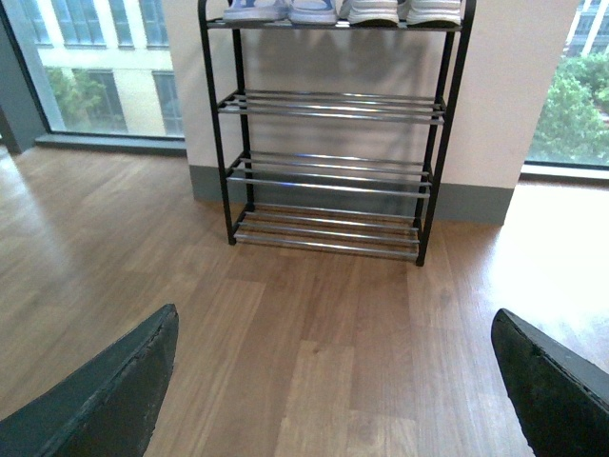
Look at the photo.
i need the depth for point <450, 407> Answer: about 625 mm
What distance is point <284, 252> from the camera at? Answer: about 991 mm
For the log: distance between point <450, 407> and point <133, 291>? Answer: about 696 mm
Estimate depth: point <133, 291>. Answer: about 866 mm
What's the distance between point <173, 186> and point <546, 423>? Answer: about 1366 mm
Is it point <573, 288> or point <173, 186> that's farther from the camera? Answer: point <173, 186>
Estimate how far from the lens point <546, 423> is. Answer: about 79 mm
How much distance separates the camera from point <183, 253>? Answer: about 989 mm
